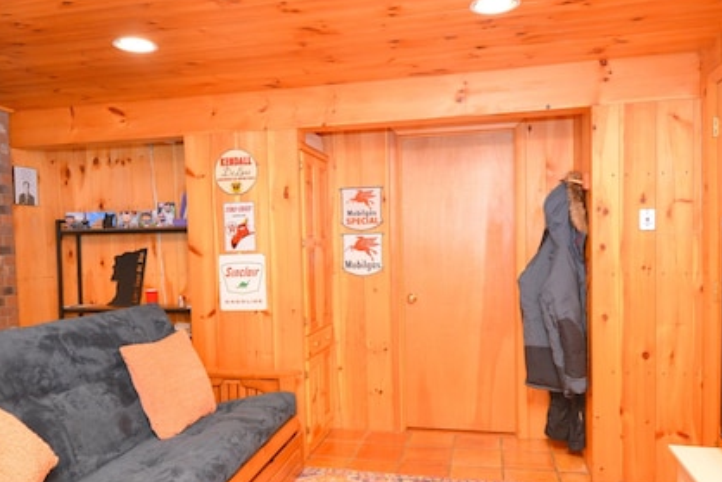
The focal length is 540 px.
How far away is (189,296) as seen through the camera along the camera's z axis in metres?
3.52

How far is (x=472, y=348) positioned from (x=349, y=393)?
2.94 feet

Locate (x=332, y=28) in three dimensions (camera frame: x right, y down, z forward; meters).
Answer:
(-0.12, -0.89, 2.29)

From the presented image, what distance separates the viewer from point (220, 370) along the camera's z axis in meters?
3.06

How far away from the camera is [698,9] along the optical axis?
220 cm

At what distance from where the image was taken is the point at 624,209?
9.23ft

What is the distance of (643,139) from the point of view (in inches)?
110

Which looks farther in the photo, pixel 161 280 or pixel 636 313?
pixel 161 280

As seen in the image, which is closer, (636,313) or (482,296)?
(636,313)

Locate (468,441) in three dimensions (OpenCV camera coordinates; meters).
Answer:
(0.69, 1.29, 3.40)

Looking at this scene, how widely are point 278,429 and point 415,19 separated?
6.58 ft

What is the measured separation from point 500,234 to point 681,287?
109 cm

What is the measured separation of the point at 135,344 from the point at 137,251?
4.24ft

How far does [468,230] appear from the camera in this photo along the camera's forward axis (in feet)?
11.6

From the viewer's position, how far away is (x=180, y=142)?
3.61m

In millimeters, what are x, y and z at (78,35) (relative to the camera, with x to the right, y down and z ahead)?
(-1183, -857, 2282)

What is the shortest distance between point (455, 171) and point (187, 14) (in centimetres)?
199

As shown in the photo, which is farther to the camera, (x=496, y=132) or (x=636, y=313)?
(x=496, y=132)

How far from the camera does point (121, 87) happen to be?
306 centimetres

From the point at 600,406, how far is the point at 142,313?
248 cm

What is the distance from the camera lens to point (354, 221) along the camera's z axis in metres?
3.64

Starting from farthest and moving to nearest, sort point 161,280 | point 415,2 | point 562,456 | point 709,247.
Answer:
point 161,280
point 562,456
point 709,247
point 415,2

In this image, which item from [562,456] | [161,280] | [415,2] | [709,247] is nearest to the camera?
[415,2]
